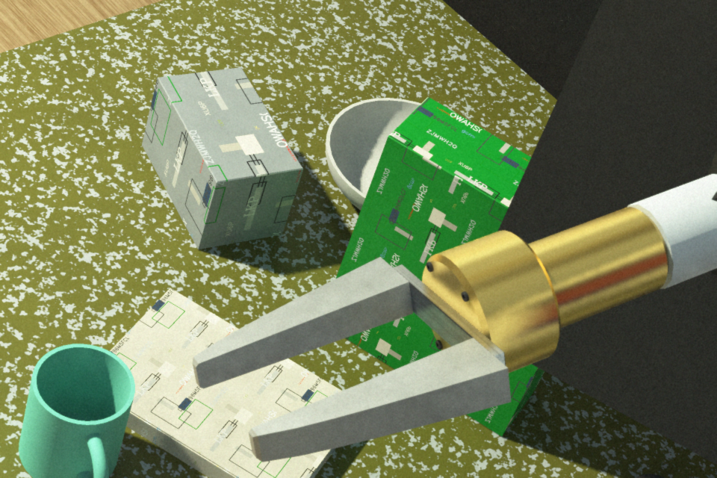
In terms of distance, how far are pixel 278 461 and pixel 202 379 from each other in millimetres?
412

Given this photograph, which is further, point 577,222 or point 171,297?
point 171,297

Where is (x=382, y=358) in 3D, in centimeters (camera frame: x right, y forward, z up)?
(1.9, 129.5, -9.3)

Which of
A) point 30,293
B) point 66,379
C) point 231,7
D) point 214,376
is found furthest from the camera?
point 231,7

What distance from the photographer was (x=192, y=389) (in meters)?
1.207

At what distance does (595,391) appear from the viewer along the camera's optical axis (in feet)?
3.731

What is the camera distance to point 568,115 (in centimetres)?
101.7

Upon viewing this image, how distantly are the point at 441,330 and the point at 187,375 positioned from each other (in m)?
0.455

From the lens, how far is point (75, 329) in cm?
124.0

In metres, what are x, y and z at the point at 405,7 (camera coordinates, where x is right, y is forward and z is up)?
(0.047, 1.633, 0.228)

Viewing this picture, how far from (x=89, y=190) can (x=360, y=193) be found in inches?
8.67

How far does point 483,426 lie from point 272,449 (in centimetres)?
57.2

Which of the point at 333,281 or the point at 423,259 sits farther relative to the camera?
the point at 423,259

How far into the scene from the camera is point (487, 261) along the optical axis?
777mm

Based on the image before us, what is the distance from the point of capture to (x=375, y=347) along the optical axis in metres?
1.292

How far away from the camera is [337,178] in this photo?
1.377 m

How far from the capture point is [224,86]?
135.8 centimetres

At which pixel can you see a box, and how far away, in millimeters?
(220, 157), 1298 millimeters
